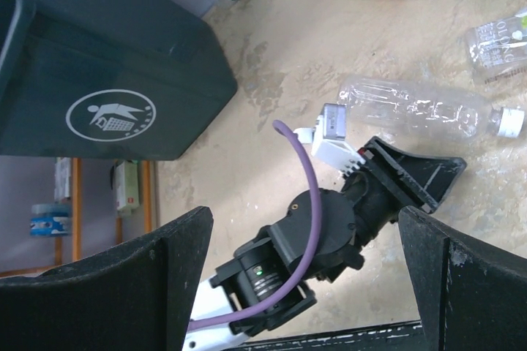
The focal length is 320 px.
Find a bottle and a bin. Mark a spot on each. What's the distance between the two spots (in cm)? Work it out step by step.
Bottle: pixel (438, 112), depth ≈ 35.9 cm
Bin: pixel (113, 80), depth ≈ 46.6 cm
Difference across the image ≈ 44.5 cm
Depth difference = 46.6 − 35.9 = 10.7 cm
Straight-line distance = √(difference across the image² + depth difference²) = √(44.5² + 10.7²) = 45.8 cm
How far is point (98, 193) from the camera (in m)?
0.839
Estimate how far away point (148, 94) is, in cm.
52.1
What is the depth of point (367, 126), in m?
0.467
